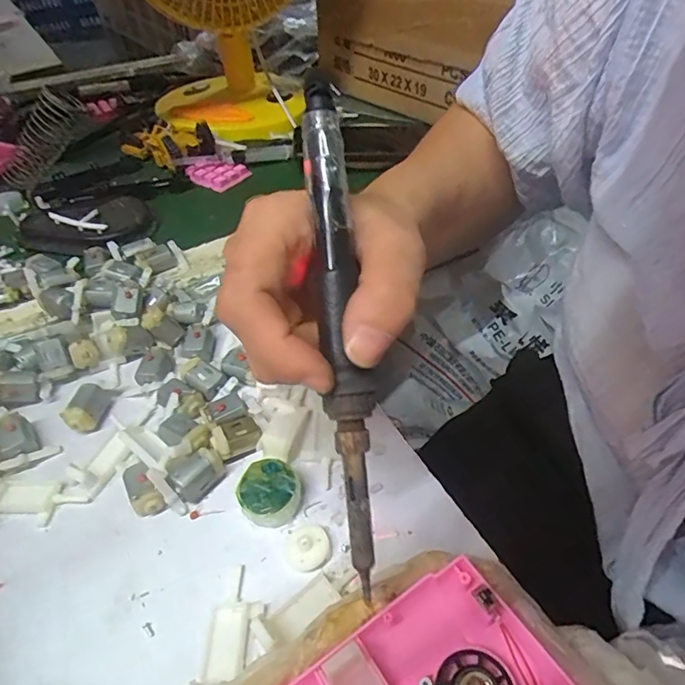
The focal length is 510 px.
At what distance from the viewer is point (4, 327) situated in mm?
364

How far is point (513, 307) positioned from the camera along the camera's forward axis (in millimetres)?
778

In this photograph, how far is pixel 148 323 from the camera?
34.7cm

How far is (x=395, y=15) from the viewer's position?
1.729 feet

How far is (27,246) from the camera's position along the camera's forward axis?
451mm

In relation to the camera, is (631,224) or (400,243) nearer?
(400,243)

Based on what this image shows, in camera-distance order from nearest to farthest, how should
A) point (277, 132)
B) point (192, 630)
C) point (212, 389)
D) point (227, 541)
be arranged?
point (192, 630), point (227, 541), point (212, 389), point (277, 132)

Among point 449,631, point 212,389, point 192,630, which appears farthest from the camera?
point 212,389

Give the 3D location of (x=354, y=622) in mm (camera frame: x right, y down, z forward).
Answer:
(5, 110, 200)

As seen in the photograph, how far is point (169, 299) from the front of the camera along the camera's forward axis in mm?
377

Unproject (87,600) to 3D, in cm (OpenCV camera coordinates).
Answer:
(-12.5, 12.7, 24.9)

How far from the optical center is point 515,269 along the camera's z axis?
0.751m

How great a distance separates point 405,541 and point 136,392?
198 millimetres

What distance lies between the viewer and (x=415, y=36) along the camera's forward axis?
0.546 metres

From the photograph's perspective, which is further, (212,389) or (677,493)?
(212,389)

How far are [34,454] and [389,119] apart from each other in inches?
21.09

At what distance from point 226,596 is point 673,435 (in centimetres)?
20.7

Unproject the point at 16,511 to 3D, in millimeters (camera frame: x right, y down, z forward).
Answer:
(-181, 94, 282)

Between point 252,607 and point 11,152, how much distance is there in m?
0.596

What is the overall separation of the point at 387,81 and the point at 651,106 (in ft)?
1.589

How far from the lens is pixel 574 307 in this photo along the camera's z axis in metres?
0.261

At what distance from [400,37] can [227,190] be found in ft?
0.843
